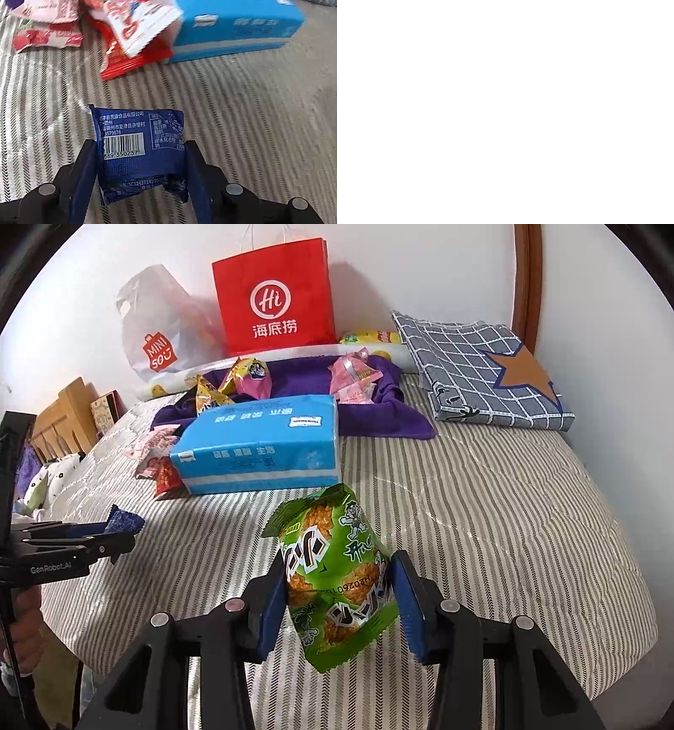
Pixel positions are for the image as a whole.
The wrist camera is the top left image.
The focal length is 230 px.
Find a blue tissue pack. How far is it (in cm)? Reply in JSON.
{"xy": [222, 8], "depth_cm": 15.7}
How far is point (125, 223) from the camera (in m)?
0.125
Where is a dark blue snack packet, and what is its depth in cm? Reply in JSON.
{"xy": [139, 149], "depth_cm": 10.8}
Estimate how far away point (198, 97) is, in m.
0.180
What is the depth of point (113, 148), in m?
0.109
